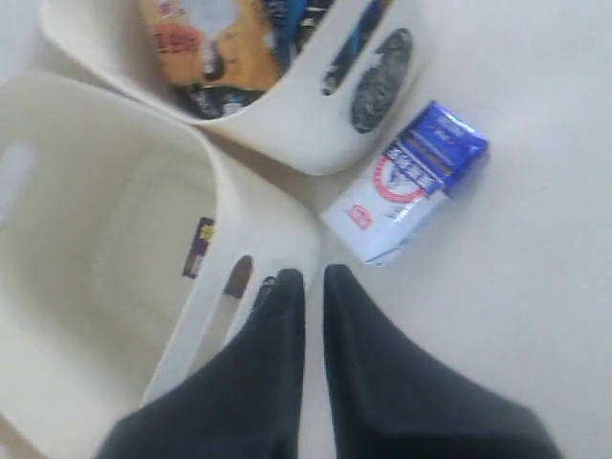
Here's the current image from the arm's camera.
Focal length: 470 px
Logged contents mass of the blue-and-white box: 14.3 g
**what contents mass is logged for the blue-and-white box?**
14.3 g

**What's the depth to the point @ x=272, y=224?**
About 26.8 centimetres

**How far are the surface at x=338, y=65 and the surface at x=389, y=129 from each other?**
About 10.9 centimetres

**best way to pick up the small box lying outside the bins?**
Grip it lightly across its narrow sides so the carton doesn't get crushed.

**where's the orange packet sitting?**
in the upper white bin

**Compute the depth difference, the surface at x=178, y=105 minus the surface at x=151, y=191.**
About -9.8 centimetres

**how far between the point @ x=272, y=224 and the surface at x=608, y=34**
About 24.2 centimetres

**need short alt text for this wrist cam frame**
Gripper near two white bins and a small blue-and-white box

